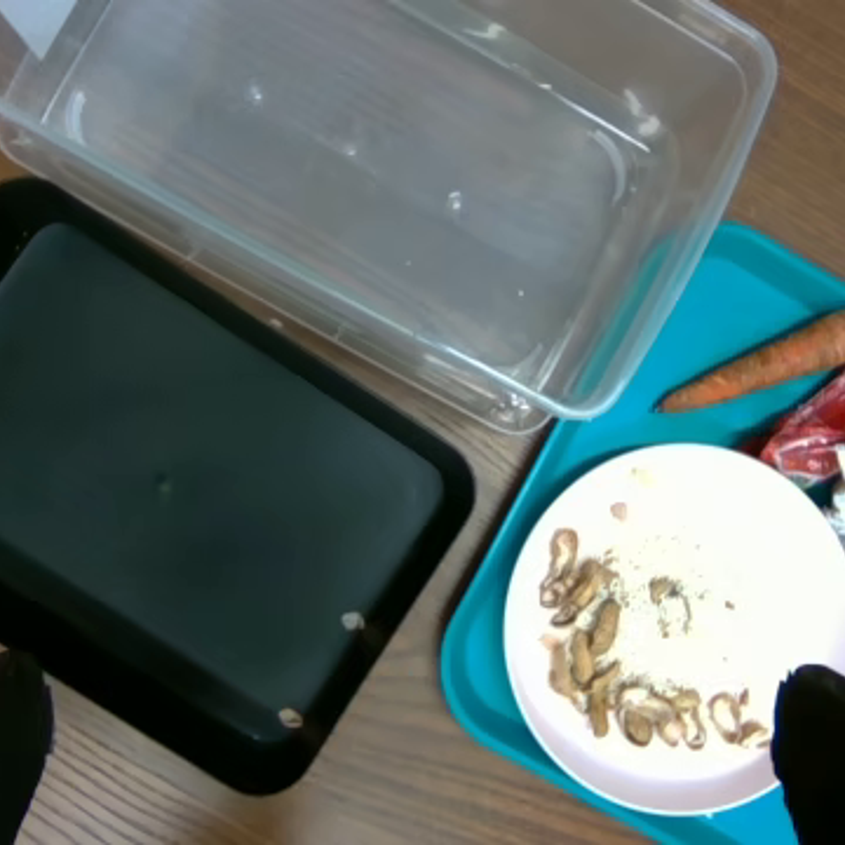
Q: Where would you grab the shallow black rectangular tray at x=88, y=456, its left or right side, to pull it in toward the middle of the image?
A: right
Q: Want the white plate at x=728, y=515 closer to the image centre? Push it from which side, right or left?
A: right
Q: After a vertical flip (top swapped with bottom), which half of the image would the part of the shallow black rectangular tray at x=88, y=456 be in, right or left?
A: left
